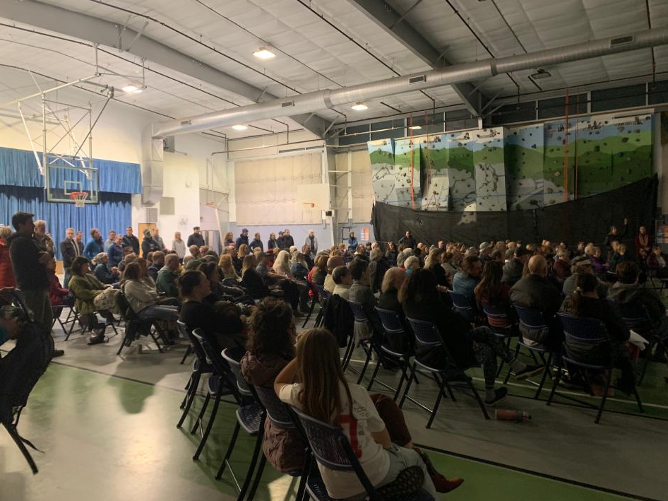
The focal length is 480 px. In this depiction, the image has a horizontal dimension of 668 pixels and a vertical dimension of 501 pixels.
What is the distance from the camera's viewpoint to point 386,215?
15.3 metres

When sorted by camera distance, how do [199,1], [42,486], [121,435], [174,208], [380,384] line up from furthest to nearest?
[174,208], [199,1], [380,384], [121,435], [42,486]

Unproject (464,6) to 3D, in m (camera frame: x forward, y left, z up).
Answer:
(8.38, -2.29, 4.26)

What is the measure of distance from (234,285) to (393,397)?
352 centimetres

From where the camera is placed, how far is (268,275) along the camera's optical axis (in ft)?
23.9

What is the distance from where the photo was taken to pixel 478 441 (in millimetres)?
3166

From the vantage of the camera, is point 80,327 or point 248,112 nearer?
point 80,327

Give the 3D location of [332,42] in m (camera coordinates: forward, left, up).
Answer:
(9.94, 0.04, 4.29)

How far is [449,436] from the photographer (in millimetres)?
3252

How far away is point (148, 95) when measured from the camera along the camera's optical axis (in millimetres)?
13467

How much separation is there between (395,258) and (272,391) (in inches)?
380

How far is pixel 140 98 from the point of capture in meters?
13.7

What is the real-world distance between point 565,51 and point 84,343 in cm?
936

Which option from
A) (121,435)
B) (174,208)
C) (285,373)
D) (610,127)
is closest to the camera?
(285,373)

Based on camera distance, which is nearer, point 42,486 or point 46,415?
point 42,486

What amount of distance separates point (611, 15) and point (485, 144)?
5.17m

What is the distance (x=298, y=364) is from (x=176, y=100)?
1376cm

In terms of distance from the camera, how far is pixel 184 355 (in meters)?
5.34

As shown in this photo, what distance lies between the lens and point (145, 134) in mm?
14854

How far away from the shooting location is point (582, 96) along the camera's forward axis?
13.0m

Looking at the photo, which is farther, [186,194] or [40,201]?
[186,194]

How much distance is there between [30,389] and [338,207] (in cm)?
1478

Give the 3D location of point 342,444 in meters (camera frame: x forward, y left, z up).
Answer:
(1.64, -0.03, -0.66)
